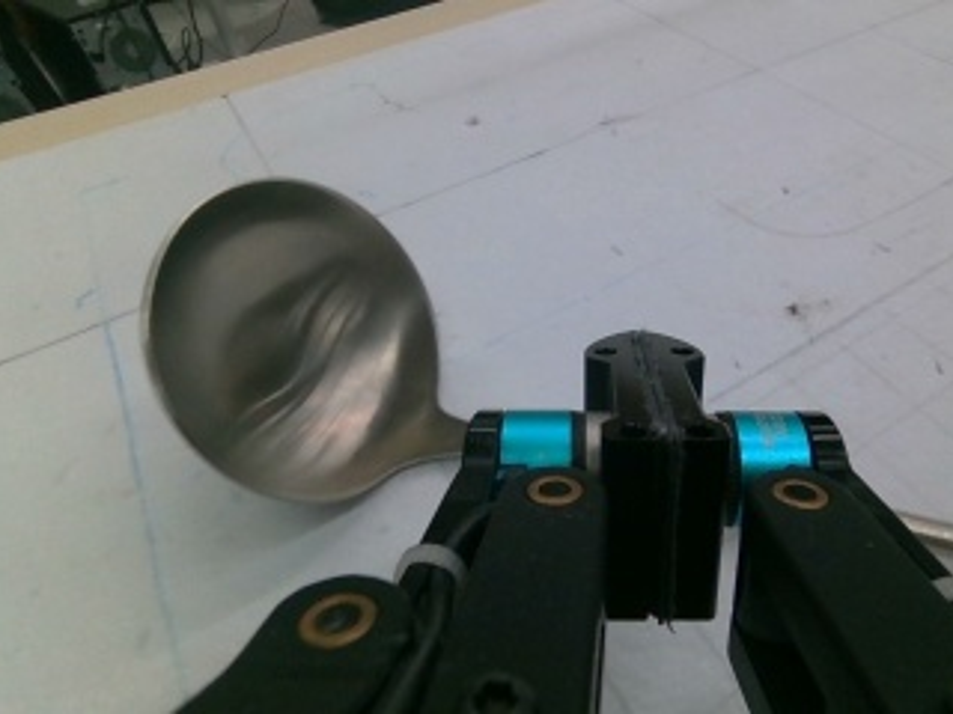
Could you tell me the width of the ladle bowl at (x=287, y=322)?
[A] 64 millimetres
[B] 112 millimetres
A
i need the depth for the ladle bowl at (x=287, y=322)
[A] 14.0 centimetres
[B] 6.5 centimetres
A
